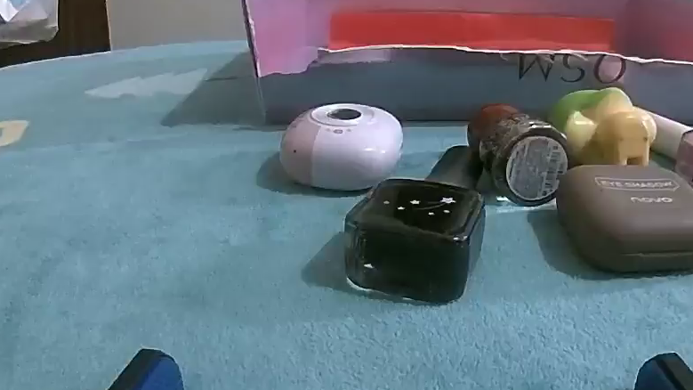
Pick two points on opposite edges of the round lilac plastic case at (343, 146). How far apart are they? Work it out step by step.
Physical size ≈ 4.5 cm
Endpoints: (282, 139), (400, 154)
Apparent size = √((400 − 282)² + (154 − 139)²) = 119 px
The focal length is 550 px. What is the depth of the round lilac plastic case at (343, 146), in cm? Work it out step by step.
Depth = focal length × physical size / apparent size = 550 × 4.5 / 119 = 20.8 cm
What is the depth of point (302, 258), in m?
0.16
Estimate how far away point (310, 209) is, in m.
0.19
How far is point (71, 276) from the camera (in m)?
0.15
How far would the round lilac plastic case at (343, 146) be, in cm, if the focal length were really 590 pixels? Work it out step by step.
Depth = focal length × physical size / apparent size = 590 × 4.5 / 119 = 22.3 cm
